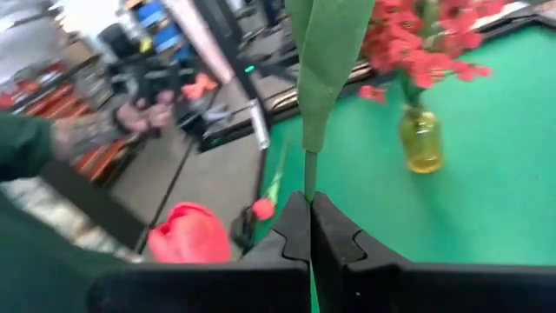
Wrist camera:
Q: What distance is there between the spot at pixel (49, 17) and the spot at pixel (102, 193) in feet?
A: 9.2 feet
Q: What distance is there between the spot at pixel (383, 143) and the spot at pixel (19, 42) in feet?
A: 15.1 feet
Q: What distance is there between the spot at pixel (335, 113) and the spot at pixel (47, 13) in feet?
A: 14.4 feet
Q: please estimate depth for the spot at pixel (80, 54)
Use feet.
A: 12.0 feet
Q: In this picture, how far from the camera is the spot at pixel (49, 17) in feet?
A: 11.4 feet
